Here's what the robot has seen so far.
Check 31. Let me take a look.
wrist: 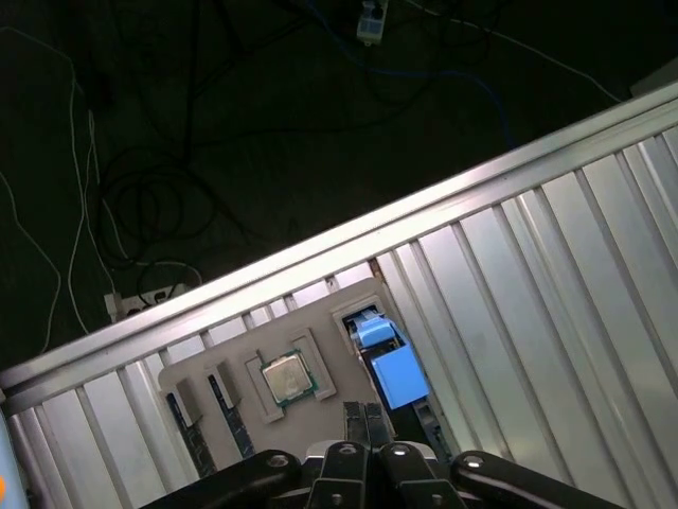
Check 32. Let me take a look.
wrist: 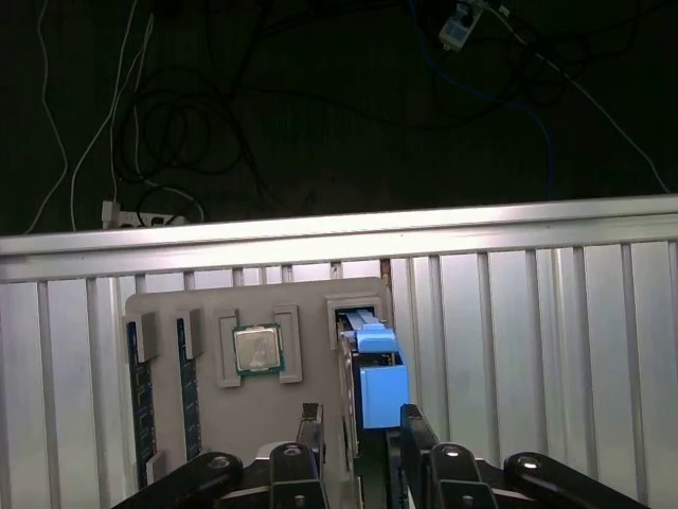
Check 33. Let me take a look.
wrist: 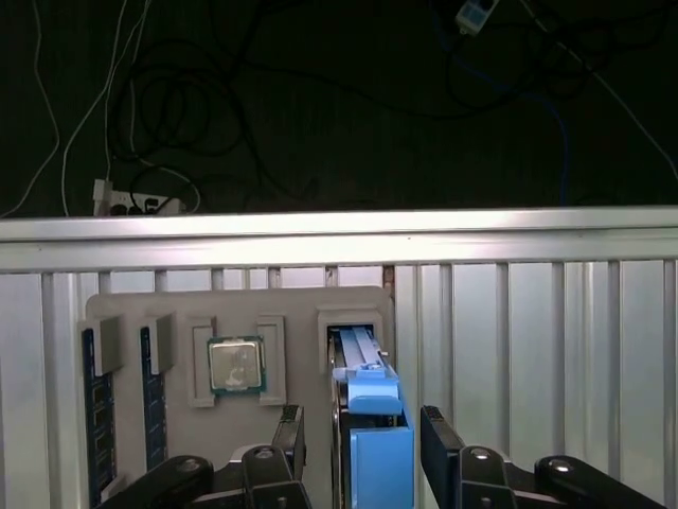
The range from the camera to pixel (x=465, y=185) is 111.7 cm.
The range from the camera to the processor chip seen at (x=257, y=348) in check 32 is 31.8 cm.
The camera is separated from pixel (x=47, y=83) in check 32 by 117.6 cm.
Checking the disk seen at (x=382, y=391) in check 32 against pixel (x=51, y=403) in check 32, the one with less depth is the disk seen at (x=382, y=391) in check 32.
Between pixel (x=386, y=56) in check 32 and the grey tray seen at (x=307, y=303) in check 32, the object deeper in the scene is pixel (x=386, y=56) in check 32.
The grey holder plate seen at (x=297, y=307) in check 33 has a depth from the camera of 28.4 cm.
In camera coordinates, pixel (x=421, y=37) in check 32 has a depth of 116.7 cm.
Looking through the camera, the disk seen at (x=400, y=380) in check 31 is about 20.4 cm away.
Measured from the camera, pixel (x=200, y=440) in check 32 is 32.7 cm away.
